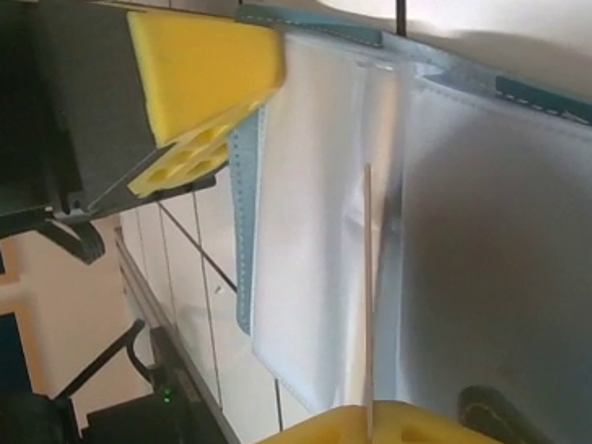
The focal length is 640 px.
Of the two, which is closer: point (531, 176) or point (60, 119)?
point (531, 176)

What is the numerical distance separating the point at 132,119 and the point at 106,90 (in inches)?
0.45

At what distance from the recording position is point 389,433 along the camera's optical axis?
0.079m

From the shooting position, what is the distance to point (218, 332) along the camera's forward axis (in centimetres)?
34.6

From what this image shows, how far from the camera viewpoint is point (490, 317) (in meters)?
0.107

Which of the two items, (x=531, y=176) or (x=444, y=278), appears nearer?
(x=531, y=176)

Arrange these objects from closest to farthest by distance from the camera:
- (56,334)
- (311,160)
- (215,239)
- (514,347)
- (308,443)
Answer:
(308,443) → (514,347) → (311,160) → (215,239) → (56,334)

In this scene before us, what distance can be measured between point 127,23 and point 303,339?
90mm

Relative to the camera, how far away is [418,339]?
0.421ft

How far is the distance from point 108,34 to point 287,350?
3.72 inches

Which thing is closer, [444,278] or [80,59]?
[444,278]

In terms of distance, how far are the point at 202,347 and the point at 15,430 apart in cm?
11.4

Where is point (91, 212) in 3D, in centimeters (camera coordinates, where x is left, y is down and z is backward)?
(5.8, -0.3, -19.0)

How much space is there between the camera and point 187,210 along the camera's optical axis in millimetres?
359

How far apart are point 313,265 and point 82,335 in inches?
24.85

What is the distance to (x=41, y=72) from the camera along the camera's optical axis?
0.190 m

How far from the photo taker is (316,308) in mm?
160

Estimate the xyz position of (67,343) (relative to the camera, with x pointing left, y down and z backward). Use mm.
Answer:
(247, 133, -730)

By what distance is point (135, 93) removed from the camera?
163mm

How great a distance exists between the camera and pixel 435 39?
4.78 inches

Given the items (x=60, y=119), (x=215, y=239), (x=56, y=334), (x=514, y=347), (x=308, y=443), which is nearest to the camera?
(x=308, y=443)

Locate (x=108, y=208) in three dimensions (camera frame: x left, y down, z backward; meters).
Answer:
(0.055, -0.004, -0.195)
